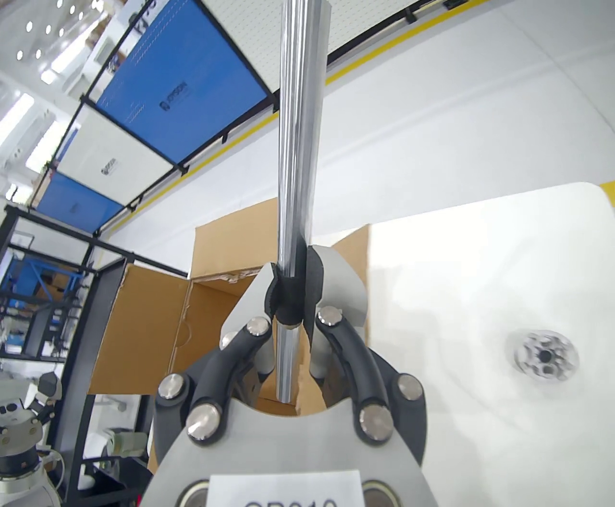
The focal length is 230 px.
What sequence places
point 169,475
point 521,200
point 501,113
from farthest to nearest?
point 501,113
point 521,200
point 169,475

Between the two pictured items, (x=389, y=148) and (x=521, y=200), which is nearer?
(x=521, y=200)

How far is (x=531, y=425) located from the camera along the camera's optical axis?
26.2 centimetres

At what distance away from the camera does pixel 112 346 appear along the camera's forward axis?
0.391 meters

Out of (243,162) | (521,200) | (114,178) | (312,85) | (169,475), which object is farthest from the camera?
(114,178)

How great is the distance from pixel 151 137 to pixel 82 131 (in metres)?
0.669

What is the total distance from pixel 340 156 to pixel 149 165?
94.68 inches

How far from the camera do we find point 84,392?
675 mm

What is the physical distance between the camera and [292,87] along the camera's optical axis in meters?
0.091

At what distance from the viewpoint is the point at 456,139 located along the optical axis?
106.7 cm

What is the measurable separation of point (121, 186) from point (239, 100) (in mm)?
1999

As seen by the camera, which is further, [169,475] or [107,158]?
[107,158]

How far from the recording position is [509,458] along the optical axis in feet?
0.862

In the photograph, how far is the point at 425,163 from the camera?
1.120m

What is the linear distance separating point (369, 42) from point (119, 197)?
3.449 meters

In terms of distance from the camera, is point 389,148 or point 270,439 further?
point 389,148

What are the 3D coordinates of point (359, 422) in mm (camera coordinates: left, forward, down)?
(-17, 61, 43)

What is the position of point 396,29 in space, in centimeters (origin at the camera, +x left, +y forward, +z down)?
(-78.6, 161.6, -178.8)

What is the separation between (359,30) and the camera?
1615mm

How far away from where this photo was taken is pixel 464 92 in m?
1.131

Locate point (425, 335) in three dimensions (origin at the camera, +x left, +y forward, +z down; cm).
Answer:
(-20.6, 36.4, 12.1)

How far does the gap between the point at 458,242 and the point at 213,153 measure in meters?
2.685
